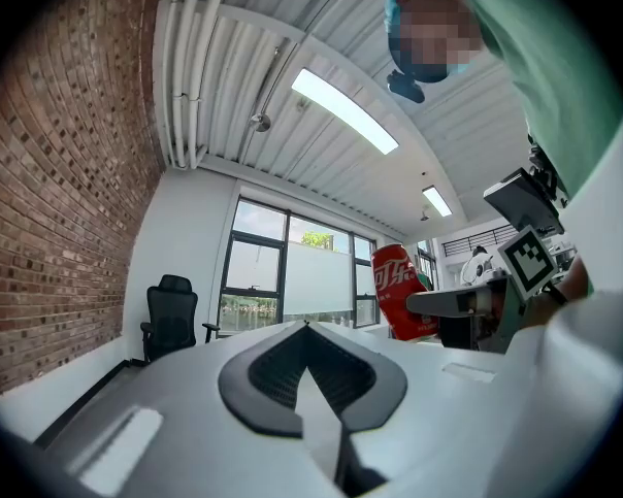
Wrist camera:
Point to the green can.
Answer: no green can in view
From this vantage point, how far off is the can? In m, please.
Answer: 0.21
